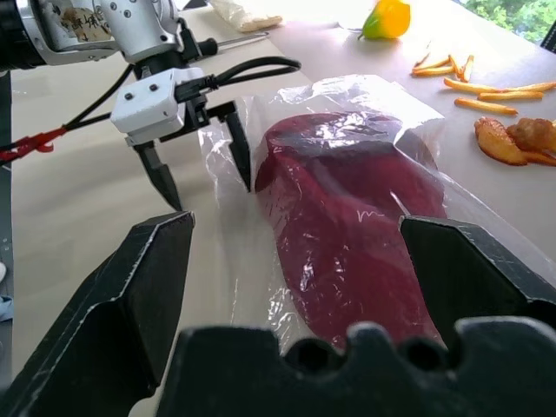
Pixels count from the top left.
the spot at (399, 40) z-depth: 545 mm.
range to the spot at (101, 29): 265 mm.
more distant: the spot at (341, 255) or the spot at (490, 127): The spot at (490, 127).
